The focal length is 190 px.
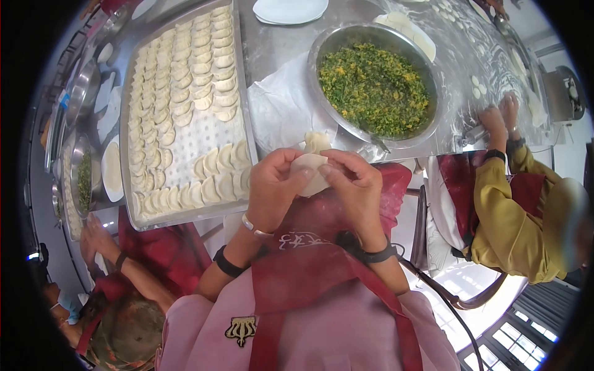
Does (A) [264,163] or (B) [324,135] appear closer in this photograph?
(A) [264,163]

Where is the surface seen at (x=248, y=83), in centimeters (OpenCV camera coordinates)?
(-13.5, -22.4, 35.9)

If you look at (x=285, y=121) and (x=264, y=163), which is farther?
(x=285, y=121)

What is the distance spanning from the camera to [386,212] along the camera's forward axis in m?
0.468

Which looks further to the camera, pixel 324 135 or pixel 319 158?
pixel 324 135

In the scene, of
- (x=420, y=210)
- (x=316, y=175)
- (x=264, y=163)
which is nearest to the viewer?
(x=264, y=163)

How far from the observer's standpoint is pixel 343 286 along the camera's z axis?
0.593ft

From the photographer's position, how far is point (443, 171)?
19.02 inches

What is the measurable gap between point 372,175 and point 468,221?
43.2cm

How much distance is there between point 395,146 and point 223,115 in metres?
0.333

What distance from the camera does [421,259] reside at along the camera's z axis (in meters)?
0.609

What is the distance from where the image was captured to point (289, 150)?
0.263 m

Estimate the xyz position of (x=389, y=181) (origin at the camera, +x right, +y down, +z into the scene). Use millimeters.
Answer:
(212, -11, 481)

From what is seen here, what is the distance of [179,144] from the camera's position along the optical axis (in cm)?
35.9

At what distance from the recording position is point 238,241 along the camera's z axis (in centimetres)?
24.9

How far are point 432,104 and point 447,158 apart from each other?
0.245m

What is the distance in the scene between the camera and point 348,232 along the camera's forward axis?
33.1 cm

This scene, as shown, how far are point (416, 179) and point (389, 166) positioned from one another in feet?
2.030

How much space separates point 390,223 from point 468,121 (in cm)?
40.2

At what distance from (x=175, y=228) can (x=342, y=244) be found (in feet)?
1.792

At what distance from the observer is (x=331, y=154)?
0.867ft

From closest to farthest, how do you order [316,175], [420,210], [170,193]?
[316,175] → [170,193] → [420,210]

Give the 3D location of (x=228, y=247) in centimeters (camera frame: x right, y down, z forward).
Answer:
(-11.9, 9.0, 25.1)
